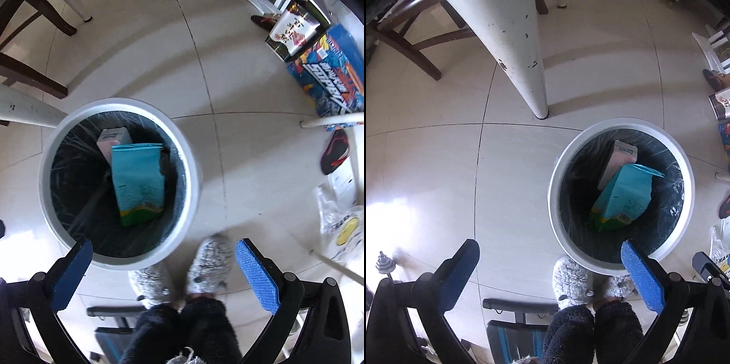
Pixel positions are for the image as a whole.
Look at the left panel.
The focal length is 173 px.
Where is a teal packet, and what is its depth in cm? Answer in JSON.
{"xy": [138, 179], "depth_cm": 28.6}
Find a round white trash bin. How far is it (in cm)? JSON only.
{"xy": [193, 173], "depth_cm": 19.3}
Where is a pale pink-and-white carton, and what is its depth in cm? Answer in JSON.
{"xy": [114, 139], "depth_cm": 25.4}
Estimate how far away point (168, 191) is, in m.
0.305
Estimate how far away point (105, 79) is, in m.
0.444
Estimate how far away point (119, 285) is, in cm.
53.0
